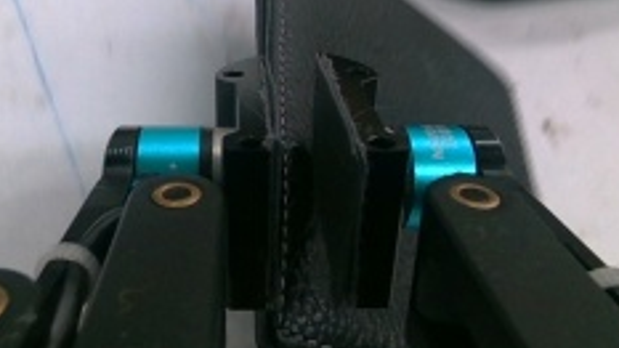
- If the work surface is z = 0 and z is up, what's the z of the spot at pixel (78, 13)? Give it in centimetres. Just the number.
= 0.0
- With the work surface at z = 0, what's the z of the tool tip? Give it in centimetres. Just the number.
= 3.9
